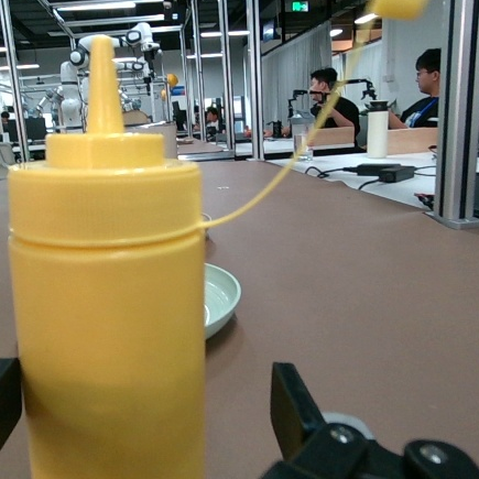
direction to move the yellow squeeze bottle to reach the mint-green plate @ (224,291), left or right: right
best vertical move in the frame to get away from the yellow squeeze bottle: down
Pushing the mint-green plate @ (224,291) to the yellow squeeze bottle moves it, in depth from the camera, closer
